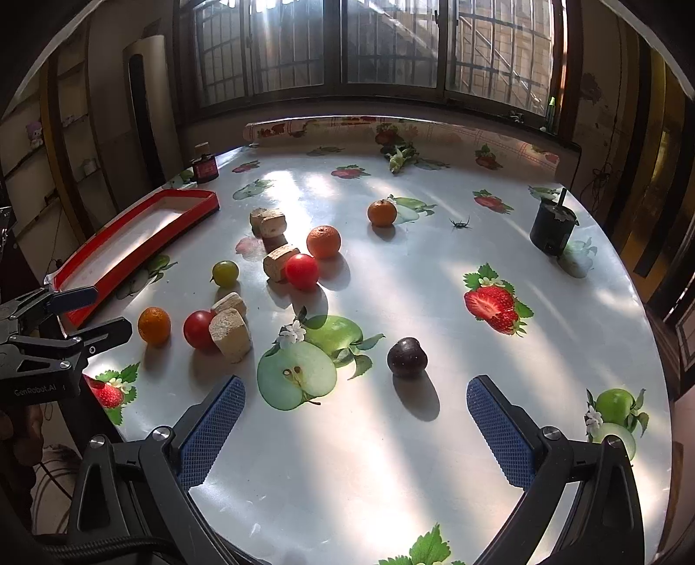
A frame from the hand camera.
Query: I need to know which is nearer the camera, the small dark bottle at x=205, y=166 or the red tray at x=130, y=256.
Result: the red tray
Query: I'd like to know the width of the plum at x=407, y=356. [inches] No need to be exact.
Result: about 1 in
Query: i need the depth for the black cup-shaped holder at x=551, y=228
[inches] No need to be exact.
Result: about 11 in
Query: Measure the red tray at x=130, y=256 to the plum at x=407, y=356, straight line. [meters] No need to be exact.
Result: about 0.35 m
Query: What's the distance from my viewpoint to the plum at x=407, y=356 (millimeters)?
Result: about 172 mm
